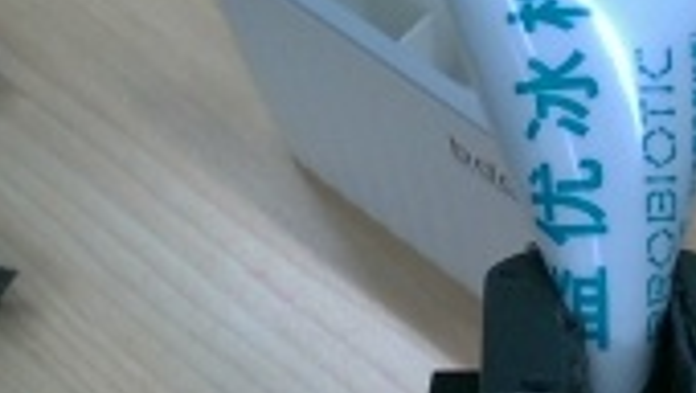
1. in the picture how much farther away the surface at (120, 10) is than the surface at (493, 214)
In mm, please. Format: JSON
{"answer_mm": 154}
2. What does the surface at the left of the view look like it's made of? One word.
Wood
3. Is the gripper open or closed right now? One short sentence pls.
It's closed around a white tube.
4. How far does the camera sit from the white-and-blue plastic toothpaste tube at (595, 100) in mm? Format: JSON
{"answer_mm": 80}
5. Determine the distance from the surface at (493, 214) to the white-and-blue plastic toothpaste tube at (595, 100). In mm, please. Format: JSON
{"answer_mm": 142}
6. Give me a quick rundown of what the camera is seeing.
Dark gripper fingers at the lower right hold a white tube with teal Chinese characters and the word PROBIOTIC on it. Behind it is a white box-like container with divided compartments and some dark lettering on its side. Both are over a light wood-grain surface, with a bit of something dark at the left edge.
